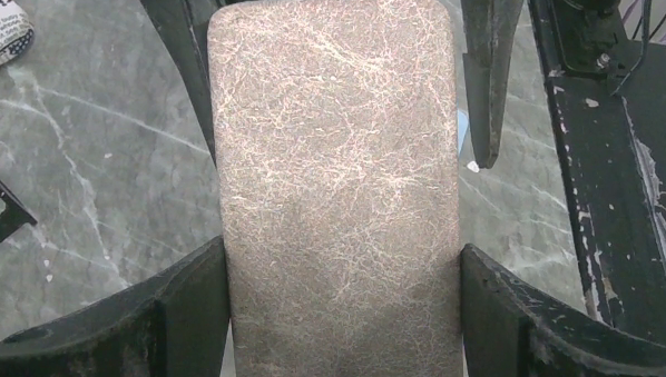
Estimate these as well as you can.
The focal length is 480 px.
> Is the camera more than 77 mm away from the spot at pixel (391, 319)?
yes
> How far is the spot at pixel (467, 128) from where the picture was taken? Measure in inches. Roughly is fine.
~15 in
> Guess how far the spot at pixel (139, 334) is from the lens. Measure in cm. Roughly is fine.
~8 cm
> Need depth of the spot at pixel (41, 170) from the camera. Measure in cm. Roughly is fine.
~36 cm
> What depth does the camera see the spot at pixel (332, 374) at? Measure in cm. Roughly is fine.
~13 cm
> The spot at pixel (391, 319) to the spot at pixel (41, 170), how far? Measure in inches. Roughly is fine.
~13 in
